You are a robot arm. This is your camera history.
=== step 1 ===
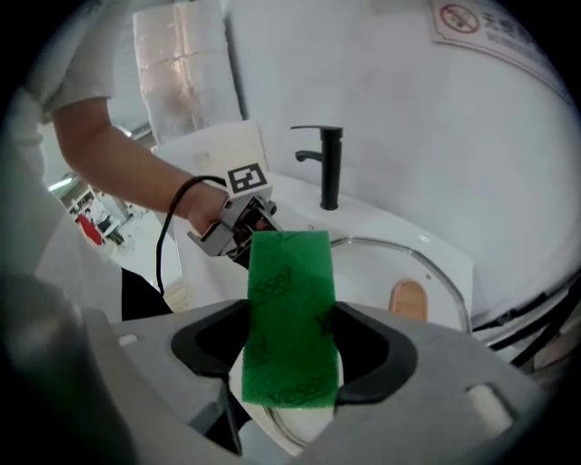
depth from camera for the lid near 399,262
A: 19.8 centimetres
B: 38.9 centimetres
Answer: A
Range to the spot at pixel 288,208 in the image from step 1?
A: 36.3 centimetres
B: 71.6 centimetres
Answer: A
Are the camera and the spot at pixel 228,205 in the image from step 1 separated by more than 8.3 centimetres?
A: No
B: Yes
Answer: B
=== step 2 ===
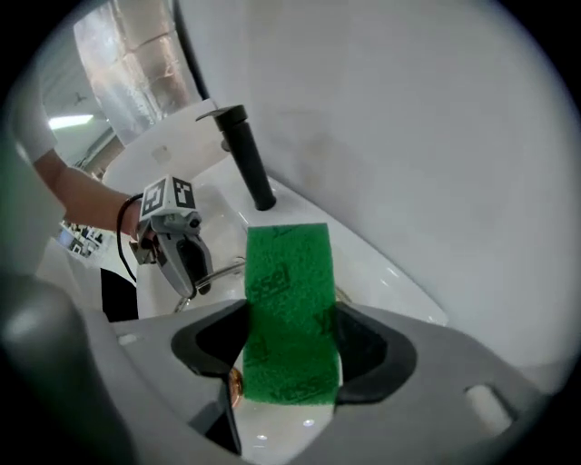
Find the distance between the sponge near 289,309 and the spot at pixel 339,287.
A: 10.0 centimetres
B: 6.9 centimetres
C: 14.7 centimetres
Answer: A
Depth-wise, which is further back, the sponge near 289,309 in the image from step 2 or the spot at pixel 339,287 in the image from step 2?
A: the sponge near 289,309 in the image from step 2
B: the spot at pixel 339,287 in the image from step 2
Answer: B
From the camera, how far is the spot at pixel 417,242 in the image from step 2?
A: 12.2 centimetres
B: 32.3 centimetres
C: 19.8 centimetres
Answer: A
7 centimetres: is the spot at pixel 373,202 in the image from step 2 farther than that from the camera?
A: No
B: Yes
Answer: B
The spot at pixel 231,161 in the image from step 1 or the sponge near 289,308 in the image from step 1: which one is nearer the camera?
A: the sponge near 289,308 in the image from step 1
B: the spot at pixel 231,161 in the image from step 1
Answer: A
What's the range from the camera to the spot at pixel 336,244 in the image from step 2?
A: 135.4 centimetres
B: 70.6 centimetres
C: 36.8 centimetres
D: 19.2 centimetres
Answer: D
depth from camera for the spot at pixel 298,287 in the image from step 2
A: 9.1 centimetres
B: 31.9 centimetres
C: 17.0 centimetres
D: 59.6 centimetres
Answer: A
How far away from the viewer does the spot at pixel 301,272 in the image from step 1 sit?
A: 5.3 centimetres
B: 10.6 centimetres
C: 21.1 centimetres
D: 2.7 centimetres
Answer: B
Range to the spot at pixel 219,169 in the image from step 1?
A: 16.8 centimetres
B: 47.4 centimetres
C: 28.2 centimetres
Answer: B
